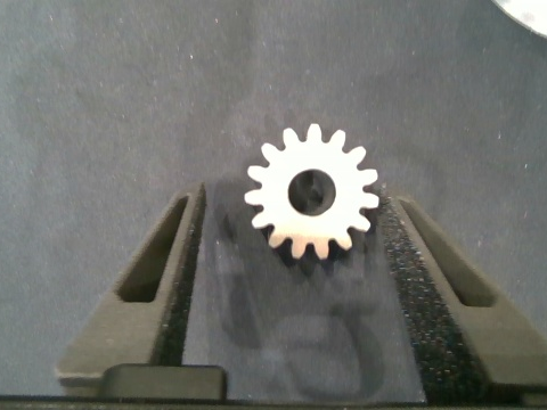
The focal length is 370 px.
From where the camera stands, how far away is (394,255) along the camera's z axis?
0.111 meters

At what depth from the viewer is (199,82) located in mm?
137

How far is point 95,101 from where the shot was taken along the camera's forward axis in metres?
0.135

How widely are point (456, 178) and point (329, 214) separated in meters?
0.064

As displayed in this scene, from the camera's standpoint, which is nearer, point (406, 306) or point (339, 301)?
point (406, 306)

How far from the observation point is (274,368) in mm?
148

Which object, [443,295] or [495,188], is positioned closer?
[443,295]

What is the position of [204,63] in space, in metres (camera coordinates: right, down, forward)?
(-0.026, -0.053, 0.137)

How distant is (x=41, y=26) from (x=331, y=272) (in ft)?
0.470

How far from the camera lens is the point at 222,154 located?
140 mm

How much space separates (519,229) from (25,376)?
205 millimetres

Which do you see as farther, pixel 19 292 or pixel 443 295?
pixel 19 292

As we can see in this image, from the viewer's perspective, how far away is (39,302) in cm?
14.0

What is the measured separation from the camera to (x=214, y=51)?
0.136m

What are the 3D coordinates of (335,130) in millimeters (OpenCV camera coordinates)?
(23, -28, 141)

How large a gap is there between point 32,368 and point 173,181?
0.094 metres

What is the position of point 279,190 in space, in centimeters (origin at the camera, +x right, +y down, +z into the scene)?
(0.2, -0.4, 11.5)

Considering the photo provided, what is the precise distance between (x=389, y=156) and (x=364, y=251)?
0.038 meters

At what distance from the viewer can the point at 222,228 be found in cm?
14.2

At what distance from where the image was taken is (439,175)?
5.74 inches

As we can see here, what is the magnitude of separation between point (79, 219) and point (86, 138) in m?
0.031
